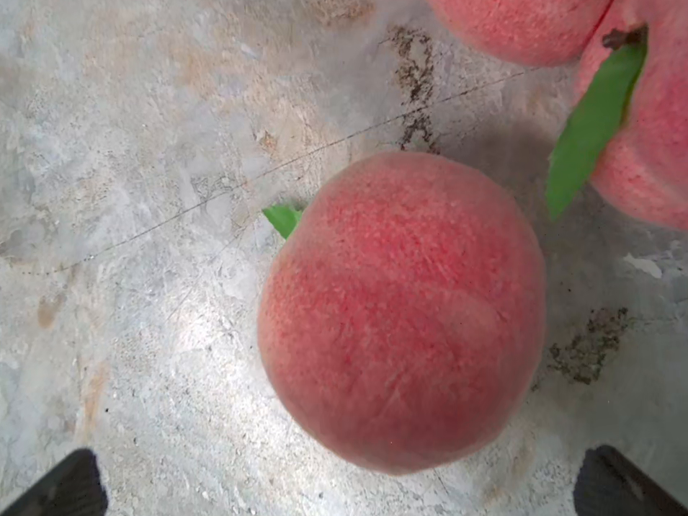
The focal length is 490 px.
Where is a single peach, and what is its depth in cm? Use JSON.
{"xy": [400, 309], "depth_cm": 10.6}
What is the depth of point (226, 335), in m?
0.188
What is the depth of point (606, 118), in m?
0.122
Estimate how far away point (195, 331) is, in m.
0.192
